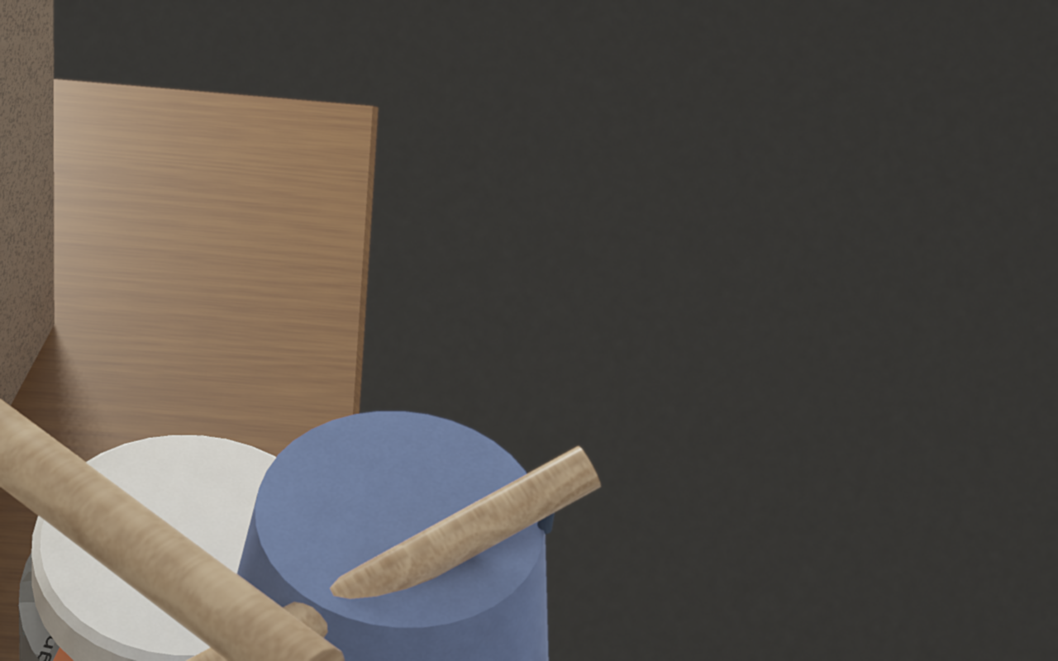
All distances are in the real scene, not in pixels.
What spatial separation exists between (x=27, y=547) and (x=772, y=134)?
1424 mm

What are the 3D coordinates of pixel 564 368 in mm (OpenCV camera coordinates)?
(24, 26, 2057)

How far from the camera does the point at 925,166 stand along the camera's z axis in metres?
2.247

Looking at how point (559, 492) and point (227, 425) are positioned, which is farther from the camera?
point (227, 425)

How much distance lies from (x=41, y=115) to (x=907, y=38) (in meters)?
1.546

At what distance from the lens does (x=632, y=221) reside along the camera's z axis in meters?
2.170

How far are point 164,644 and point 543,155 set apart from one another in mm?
1525

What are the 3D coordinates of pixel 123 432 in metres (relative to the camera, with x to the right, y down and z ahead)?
(-0.123, 0.031, 0.921)

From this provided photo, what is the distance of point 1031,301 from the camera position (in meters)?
2.155

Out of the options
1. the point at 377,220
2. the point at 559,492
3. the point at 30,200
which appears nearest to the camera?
the point at 559,492

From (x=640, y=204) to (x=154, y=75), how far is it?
0.369 m

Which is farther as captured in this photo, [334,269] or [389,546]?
[334,269]

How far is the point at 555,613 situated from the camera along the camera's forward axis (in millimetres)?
1902

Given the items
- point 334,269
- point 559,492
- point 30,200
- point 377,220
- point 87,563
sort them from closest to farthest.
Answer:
point 559,492
point 87,563
point 30,200
point 334,269
point 377,220

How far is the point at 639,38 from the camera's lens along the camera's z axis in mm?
2319

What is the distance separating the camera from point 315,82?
224.2 centimetres

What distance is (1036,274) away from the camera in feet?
7.136

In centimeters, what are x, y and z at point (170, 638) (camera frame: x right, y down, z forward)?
(-8.3, 7.1, 70.3)

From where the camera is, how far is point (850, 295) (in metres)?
2.139

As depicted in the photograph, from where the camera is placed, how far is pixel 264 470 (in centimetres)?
74.3

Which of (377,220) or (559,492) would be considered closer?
(559,492)

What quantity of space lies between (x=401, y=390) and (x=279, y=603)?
4.740 feet

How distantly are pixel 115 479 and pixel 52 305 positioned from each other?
217 millimetres
